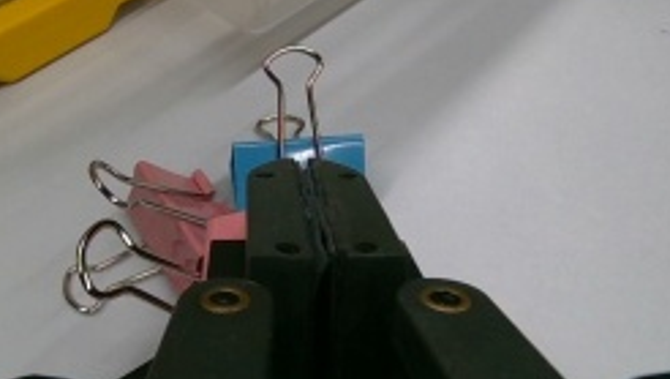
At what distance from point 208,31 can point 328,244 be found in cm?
18.8

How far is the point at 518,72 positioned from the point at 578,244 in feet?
0.280

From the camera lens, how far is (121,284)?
0.169 metres

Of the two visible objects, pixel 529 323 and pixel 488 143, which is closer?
pixel 529 323

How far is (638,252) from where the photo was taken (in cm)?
19.7

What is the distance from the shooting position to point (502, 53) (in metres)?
0.261

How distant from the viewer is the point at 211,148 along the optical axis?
20.9 cm

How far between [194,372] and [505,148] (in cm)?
18.1

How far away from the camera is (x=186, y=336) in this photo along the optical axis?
0.067m

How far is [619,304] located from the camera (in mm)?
184

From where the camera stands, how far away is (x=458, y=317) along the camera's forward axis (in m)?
0.075

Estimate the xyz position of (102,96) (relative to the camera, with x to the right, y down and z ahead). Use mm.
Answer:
(-91, -36, 222)

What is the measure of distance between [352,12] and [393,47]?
3.0 centimetres

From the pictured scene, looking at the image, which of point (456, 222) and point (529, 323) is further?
point (456, 222)

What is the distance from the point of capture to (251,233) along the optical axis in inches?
3.58

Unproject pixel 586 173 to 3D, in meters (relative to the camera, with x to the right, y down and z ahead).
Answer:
(0.087, -0.005, 0.219)

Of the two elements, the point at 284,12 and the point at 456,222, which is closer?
the point at 456,222
